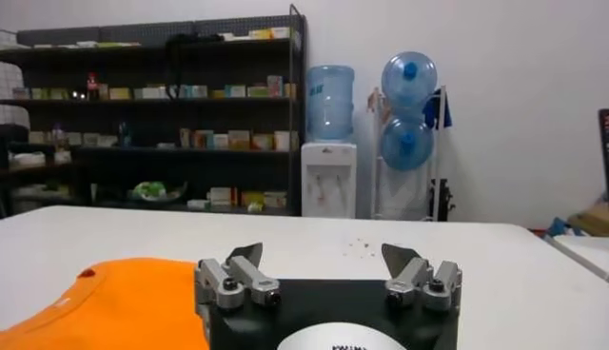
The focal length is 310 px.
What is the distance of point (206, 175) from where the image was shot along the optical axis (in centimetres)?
221.1

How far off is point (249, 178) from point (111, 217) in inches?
55.45

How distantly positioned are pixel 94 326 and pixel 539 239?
0.73 metres

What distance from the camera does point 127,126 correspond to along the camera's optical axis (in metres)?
2.08

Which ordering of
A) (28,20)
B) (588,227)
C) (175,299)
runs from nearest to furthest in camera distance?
1. (175,299)
2. (588,227)
3. (28,20)

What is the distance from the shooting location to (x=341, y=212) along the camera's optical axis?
1.75 meters

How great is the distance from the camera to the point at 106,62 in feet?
7.13

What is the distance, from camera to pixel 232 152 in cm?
189.7

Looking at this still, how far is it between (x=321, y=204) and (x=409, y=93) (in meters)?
0.75

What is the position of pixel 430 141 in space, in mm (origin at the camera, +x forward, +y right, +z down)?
(1558, 614, -176)

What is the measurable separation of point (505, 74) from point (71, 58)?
2.83 metres

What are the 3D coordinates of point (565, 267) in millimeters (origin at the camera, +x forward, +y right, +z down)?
(485, 405, 144)

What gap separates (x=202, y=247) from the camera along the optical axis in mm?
577

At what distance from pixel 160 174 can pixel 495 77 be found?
7.543 feet

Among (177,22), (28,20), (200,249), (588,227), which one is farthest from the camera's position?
(28,20)

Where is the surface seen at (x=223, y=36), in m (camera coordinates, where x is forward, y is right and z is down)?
(1.868, -0.512, -0.841)

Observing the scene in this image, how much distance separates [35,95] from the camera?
2.29 meters

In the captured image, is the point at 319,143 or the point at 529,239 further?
the point at 319,143

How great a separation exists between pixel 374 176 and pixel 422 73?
0.60 m

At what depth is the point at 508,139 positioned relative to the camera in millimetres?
1860

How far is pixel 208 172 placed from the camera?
2.20 meters

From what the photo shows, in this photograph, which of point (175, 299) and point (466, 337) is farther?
point (175, 299)

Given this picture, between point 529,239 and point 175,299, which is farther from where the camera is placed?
point 529,239
